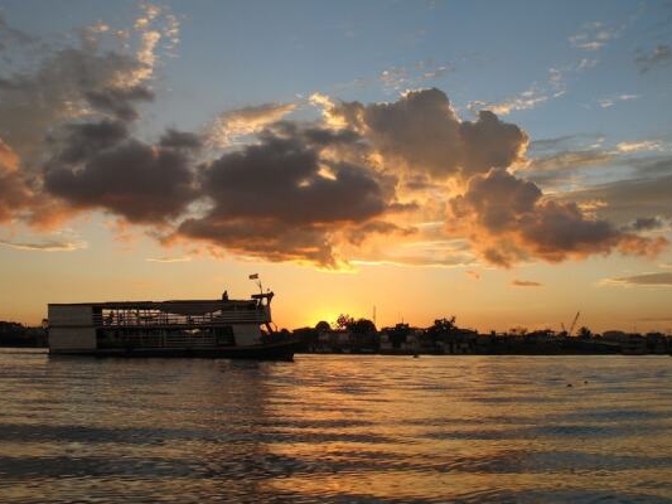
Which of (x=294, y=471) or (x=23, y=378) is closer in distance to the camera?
(x=294, y=471)

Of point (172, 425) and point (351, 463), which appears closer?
point (351, 463)

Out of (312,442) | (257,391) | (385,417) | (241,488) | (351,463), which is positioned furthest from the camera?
(257,391)

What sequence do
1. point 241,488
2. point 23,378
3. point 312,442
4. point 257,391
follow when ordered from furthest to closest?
1. point 23,378
2. point 257,391
3. point 312,442
4. point 241,488

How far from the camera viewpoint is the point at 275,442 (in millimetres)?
25201

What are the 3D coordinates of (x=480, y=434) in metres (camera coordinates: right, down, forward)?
(5.80, 7.29, 28.47)

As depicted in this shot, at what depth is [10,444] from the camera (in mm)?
23954

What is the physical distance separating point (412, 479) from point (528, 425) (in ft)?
47.5

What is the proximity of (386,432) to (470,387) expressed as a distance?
31.6m

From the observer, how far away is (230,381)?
55475mm

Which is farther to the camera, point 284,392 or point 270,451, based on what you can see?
point 284,392

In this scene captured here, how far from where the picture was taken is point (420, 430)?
2917 centimetres

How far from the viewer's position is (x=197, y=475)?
19209 millimetres

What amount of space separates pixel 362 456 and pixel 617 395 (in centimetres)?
3481

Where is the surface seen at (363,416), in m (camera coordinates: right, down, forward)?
(1.33, 7.90, 34.29)

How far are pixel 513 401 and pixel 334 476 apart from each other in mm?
27863

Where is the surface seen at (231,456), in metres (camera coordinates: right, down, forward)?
(-3.23, 6.33, 22.18)

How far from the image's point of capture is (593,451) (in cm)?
2460

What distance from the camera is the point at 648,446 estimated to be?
2592cm

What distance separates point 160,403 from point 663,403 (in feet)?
99.7

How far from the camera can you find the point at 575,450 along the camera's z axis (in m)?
24.9

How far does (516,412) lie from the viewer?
3745cm

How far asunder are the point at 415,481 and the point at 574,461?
6773 mm
